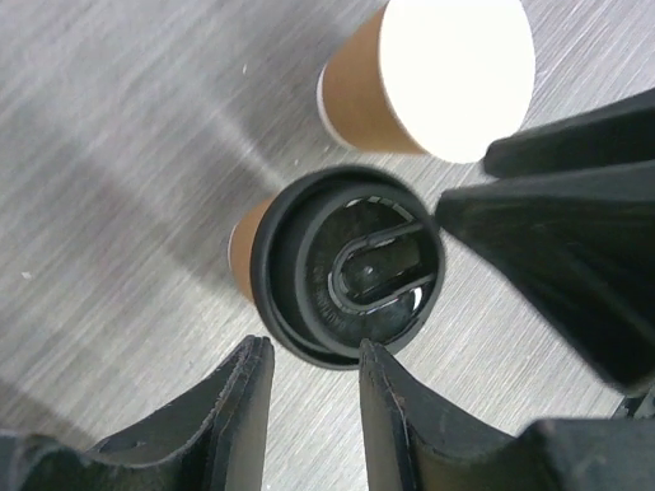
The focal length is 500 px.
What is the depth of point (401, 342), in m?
0.211
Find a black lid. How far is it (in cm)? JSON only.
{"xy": [346, 271], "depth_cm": 19.7}
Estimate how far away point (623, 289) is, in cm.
13.4
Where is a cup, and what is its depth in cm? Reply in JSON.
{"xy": [434, 78], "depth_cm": 21.9}
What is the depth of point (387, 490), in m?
0.088
